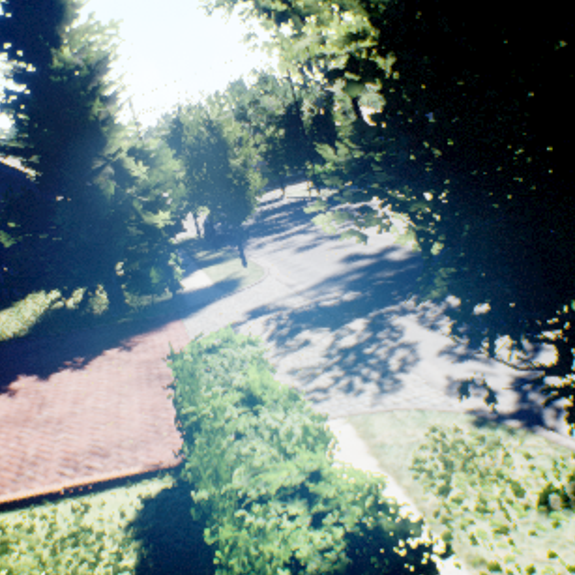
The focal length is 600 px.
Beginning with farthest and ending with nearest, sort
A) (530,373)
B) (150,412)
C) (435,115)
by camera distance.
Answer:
(150,412), (530,373), (435,115)

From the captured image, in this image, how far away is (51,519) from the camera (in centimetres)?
797

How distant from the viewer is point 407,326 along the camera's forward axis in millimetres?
12698

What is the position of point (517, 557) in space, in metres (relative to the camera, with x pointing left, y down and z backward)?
(-1.95, 2.31, -6.01)

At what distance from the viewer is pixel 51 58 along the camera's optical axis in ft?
54.9

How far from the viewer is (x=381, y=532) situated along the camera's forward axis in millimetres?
3823

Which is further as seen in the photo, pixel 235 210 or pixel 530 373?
pixel 235 210

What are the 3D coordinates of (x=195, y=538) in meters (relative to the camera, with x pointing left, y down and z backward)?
(1.10, 2.80, -7.17)

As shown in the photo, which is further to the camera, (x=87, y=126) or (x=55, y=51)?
(x=87, y=126)

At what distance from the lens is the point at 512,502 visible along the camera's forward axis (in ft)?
22.0

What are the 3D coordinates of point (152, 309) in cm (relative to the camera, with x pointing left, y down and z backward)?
(457, 70, -1986)

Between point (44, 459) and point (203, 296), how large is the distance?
34.6ft

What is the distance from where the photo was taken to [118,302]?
19630 millimetres

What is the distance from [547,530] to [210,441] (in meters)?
3.21

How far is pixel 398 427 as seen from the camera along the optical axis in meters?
8.66

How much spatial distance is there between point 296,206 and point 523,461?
35.1 metres

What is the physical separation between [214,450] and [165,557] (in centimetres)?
195

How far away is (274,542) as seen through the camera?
13.2ft

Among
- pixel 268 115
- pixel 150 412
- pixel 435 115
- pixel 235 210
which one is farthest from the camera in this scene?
pixel 268 115

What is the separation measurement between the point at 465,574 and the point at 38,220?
15.4m

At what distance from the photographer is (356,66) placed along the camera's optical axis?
302cm

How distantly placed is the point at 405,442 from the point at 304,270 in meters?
12.4

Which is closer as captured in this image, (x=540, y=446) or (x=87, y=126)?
(x=540, y=446)
